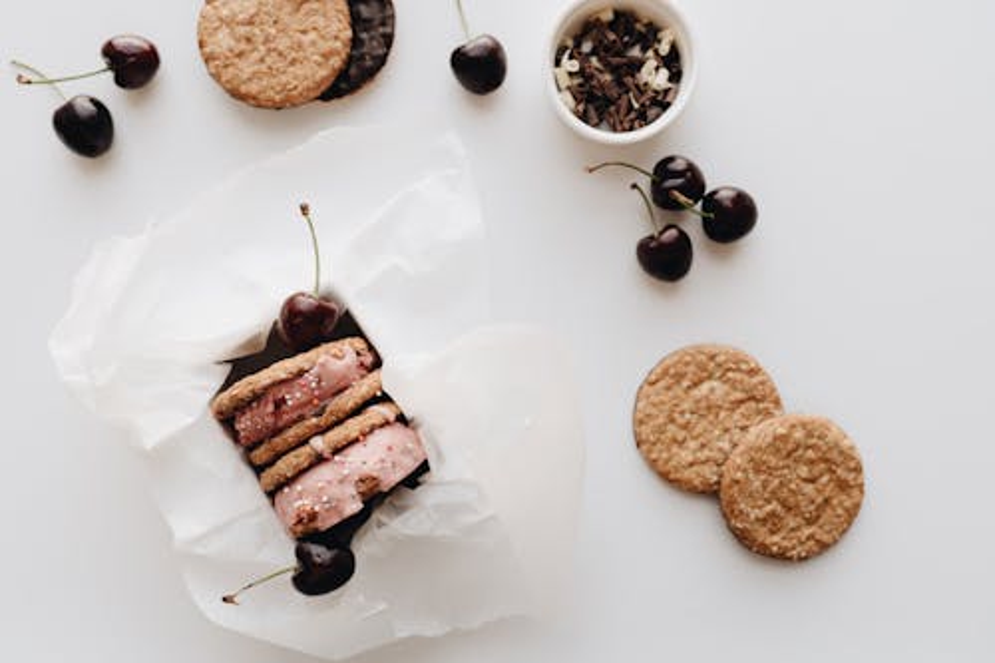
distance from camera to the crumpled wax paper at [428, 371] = 29 in
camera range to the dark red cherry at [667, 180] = 30 in
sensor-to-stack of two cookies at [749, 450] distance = 31 in
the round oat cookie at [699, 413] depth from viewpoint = 31 in
